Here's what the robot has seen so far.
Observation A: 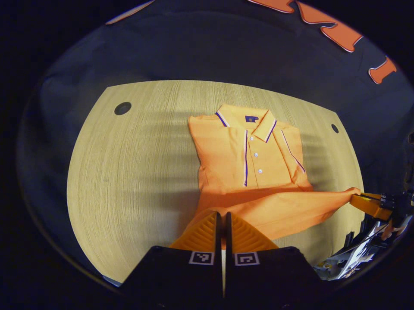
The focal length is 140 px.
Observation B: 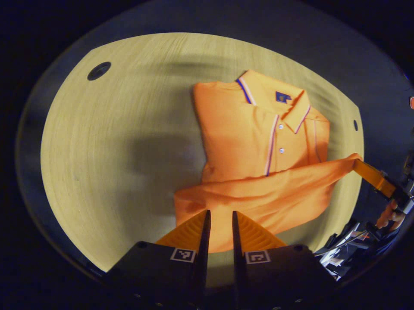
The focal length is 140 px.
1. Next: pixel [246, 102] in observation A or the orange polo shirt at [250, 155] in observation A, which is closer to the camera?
The orange polo shirt at [250, 155] in observation A.
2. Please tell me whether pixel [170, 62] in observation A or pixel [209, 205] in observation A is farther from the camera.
Pixel [170, 62] in observation A.
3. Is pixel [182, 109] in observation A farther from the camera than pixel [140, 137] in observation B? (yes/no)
Yes.
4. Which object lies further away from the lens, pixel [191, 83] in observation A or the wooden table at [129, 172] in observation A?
Pixel [191, 83] in observation A.
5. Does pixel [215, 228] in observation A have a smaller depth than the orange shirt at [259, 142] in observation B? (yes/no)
Yes.
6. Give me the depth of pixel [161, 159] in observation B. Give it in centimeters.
18.8 cm.
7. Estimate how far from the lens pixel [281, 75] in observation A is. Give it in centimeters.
34.2 cm.
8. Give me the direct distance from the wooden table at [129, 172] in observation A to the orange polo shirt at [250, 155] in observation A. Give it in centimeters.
28.7 cm.
